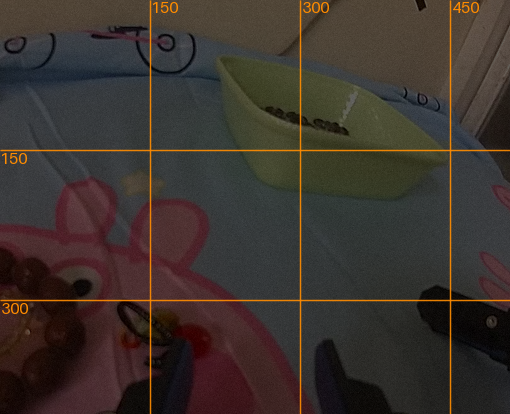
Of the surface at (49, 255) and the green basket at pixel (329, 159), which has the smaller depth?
The surface at (49, 255)
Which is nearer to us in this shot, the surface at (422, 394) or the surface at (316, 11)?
The surface at (422, 394)
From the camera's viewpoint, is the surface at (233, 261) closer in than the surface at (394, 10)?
Yes
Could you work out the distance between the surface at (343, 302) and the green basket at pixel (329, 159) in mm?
Around 102mm
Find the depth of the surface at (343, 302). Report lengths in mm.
Around 199mm
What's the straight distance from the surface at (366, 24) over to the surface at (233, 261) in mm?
Around 475mm
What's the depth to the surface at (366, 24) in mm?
Around 521mm
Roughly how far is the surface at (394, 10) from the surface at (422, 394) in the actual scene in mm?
Around 555mm
